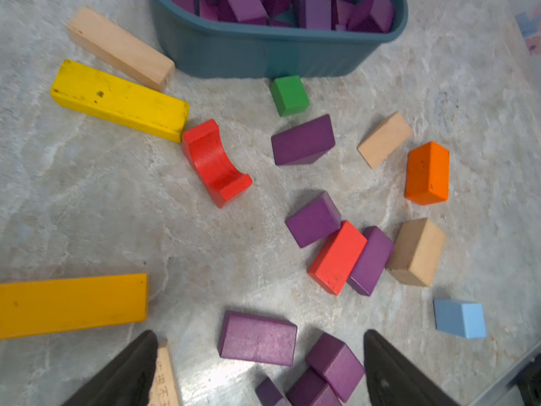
1. To put a marker next to the red arch block located at x=226, y=182 on the side farthest from the purple brick located at x=332, y=360, should it go on the right or left of the red arch block located at x=226, y=182 in the photo?
[A] right [B] left
B
2. From the camera's angle, does the green block located at x=287, y=88 head right if it's pushed away from the yellow bar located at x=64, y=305?
[A] yes [B] no
A
3. Which side of the green block located at x=287, y=88 is the inner side, facing the yellow bar, in the image, left or right?
[A] right [B] left
B
4. Would pulling the red arch block located at x=226, y=182 toward the purple brick located at x=332, y=360 mean dragging it to the left in the image?
[A] yes [B] no
B
